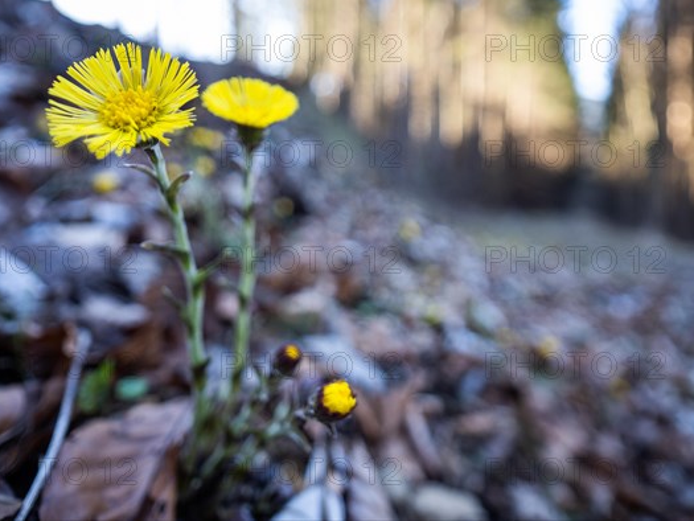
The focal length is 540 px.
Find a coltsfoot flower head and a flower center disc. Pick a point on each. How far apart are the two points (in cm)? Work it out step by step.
Coltsfoot flower head: pixel (120, 101), depth: about 9.4 cm
Flower center disc: pixel (130, 110), depth: about 9.3 cm
Offset across the image: about 0.3 cm
Depth offset = 9.4 - 9.3 = 0.1 cm
Distance = sqrt(offset across the image^2 + depth offset^2) = sqrt(0.3^2 + 0.1^2) = 0.3 cm
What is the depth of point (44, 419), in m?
0.133
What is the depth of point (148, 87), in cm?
9.6
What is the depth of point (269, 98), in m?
0.114
